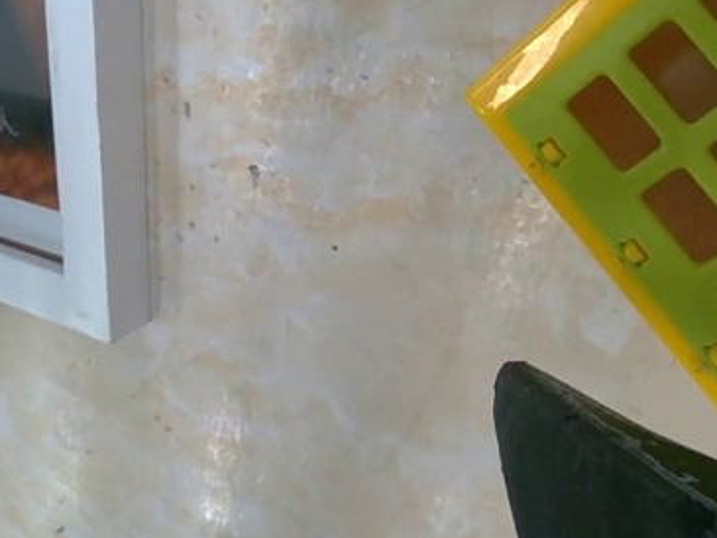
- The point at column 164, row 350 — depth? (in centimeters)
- 29.1 cm
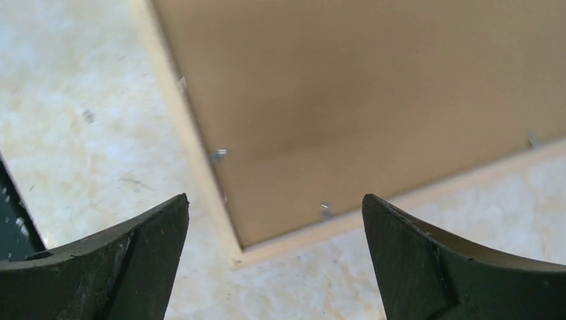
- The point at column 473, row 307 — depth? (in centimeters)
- 6.5 cm
